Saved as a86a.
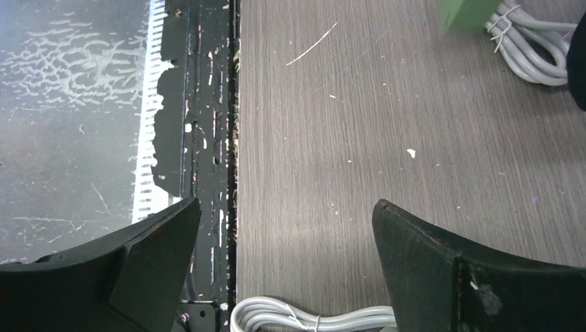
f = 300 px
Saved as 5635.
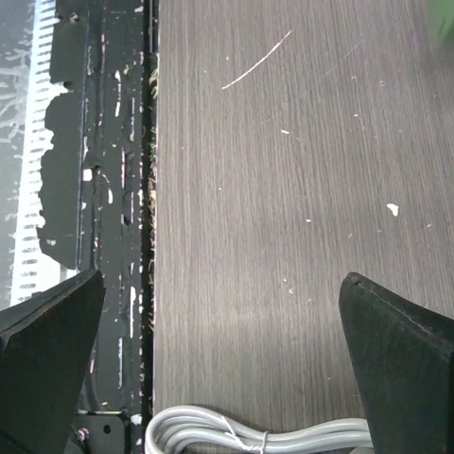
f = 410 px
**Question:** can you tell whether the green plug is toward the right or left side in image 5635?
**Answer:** right

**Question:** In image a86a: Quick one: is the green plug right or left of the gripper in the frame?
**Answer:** right

